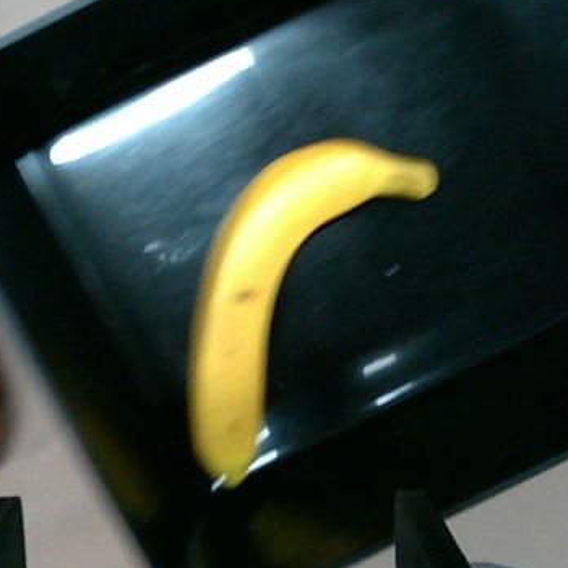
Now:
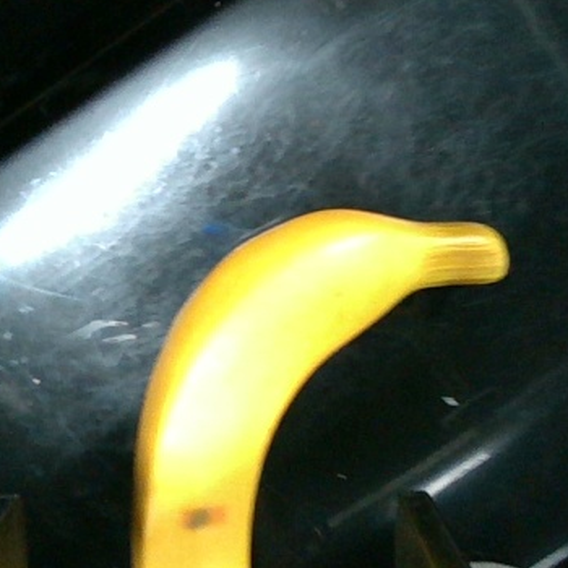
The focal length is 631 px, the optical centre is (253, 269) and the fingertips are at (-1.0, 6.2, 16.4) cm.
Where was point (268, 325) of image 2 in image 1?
[297, 195]
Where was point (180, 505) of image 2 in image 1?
[236, 288]
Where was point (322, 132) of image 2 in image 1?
[338, 99]
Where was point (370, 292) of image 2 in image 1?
[353, 190]
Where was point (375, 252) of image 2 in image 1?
[359, 169]
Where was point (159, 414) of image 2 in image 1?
[228, 240]
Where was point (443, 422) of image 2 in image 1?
[387, 284]
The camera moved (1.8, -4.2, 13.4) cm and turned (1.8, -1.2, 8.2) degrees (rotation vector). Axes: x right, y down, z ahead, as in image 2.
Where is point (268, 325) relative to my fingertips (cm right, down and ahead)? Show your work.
Match in image 1: (297, 195)
Lens distortion: small
Without the rotation = (297, 195) rotated by (-1.8, 1.2, -8.2) degrees = (301, 208)
Parallax in y = 208 - 325 = -117 px
Pixels from centre = 208 - 269 = -61 px
Depth = (focal length * move down - pixels from centre * move ahead) / parallax = (631 * (-4.2) - (-61) * 13.4) / (-117) = (-2650.2 - (-817.4)) / (-117) = -1832.8 / (-117) = 15.7 cm
Right of the camera = (x - centre x) * depth / focal length = (268 - 253) * 15.7 / 631 = 0.4 cm
Down from the camera = (y - centre y) * depth / focal length = (325 - 269) * 15.7 / 631 = 1.4 cm
Offset = (right, down, depth) - fingertips = (0.4, 1.4, 15.7) - (-1.0, 6.2, 16.4) = (1.4, -4.8, -0.7) cm
Between the fingers? no
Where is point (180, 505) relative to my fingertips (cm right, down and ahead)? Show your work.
Match in image 1: (236, 288)
Lens distortion: small
Without the rotation = (236, 288) rotated by (-1.8, 1.2, -8.2) degrees = (253, 309)
Parallax in y = 309 - 505 = -196 px
Pixels from centre = 309 - 269 = 40 px
Depth = (focal length * move down - pixels from centre * move ahead) / parallax = (631 * (-4.2) - 40 * 13.4) / (-196) = (-2650.2 - 536) / (-196) = -3186.2 / (-196) = 16.3 cm
Right of the camera = (x - centre x) * depth / focal length = (180 - 253) * 16.3 / 631 = -1.9 cm
Down from the camera = (y - centre y) * depth / focal length = (505 - 269) * 16.3 / 631 = 6.1 cm
Offset = (right, down, depth) - fingertips = (-1.9, 6.1, 16.3) - (-1.0, 6.2, 16.4) = (-0.9, -0.1, -0.1) cm
Between the fingers? yes
